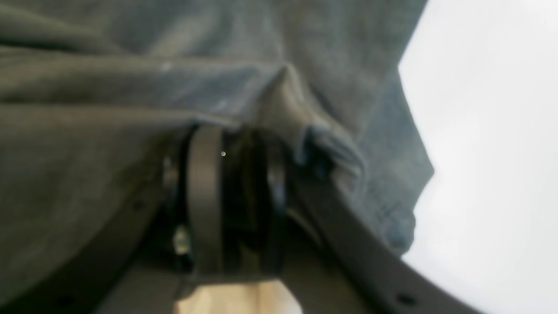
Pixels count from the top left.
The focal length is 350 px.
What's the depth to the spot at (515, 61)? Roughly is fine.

Around 16 cm.

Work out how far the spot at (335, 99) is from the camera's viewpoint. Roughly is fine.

Around 13 cm.

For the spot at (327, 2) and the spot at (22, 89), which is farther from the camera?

The spot at (327, 2).

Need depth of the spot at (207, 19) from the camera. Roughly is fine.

Around 12 cm.

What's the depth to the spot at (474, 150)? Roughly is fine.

Around 16 cm.

